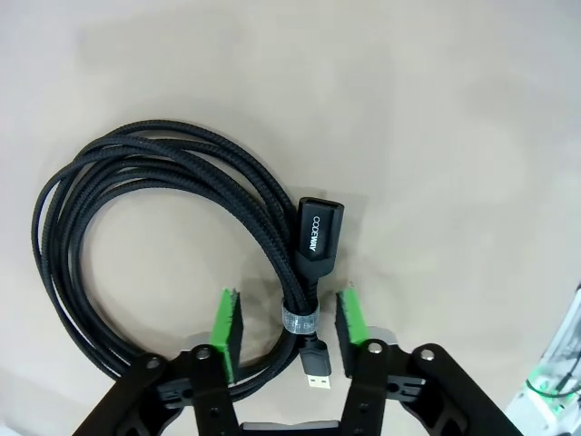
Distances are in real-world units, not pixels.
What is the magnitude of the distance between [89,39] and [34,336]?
207mm

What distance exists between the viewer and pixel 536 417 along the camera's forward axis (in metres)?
0.33

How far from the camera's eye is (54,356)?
0.19 m

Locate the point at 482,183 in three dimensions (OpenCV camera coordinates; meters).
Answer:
(0.093, -0.019, 0.140)

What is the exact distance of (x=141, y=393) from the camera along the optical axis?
0.283 ft

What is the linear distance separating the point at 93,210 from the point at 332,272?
120 mm

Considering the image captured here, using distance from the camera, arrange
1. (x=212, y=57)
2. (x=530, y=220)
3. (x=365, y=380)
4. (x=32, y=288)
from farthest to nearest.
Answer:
1. (x=32, y=288)
2. (x=530, y=220)
3. (x=212, y=57)
4. (x=365, y=380)

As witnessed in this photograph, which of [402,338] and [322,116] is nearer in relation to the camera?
[322,116]

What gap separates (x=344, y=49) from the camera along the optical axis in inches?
4.77

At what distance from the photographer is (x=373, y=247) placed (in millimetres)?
152

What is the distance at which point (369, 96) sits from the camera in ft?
0.42

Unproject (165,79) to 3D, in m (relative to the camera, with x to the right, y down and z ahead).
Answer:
(-0.053, -0.062, 0.126)

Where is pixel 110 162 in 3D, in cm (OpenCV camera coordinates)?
(-8.2, -2.8, 13.3)

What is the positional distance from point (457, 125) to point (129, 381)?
165 millimetres

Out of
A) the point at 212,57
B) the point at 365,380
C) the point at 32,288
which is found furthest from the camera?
the point at 32,288

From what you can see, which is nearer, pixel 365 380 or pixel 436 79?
pixel 365 380

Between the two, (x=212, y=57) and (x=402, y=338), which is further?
(x=402, y=338)

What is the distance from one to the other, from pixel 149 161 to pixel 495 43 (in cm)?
16.8

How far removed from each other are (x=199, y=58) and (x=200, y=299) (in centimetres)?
11.6

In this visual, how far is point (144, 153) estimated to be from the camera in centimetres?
12.8

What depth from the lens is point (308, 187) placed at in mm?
142

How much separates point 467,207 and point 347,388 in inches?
5.06

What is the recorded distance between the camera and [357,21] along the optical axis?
11.7cm
